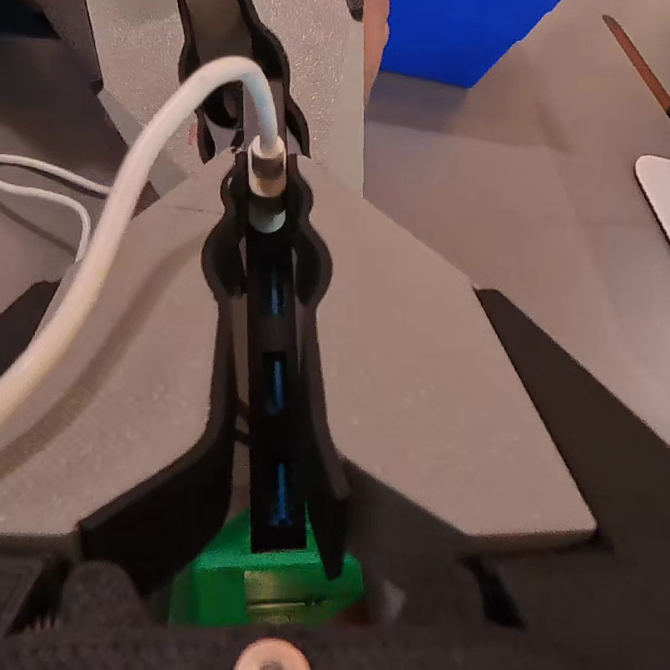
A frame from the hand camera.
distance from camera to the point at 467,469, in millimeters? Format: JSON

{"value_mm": 75}

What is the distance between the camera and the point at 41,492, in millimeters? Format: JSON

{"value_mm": 68}

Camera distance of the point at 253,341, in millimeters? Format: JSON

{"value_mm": 121}

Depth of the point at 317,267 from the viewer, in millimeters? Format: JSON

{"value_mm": 103}

